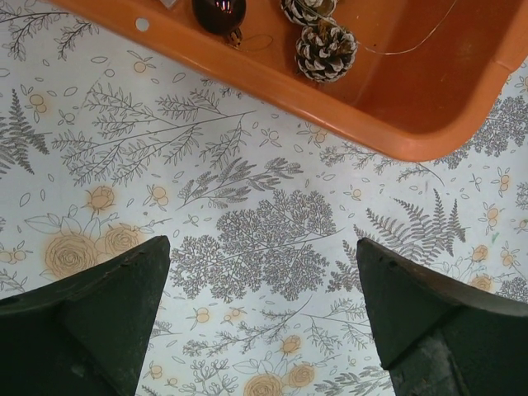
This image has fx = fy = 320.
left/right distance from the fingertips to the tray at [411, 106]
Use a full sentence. The sideways correction needed to align the end effector with the tray at [411, 106] is 4.0 inches right.
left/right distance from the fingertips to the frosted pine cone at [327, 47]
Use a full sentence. The sideways correction needed to align the end effector with the frosted pine cone at [327, 47] is 1.7 inches right.
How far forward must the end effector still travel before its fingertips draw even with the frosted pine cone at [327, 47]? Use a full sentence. To be level with the frosted pine cone at [327, 47], the gripper must still advance 5.7 inches.
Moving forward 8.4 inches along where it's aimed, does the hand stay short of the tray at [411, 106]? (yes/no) No.
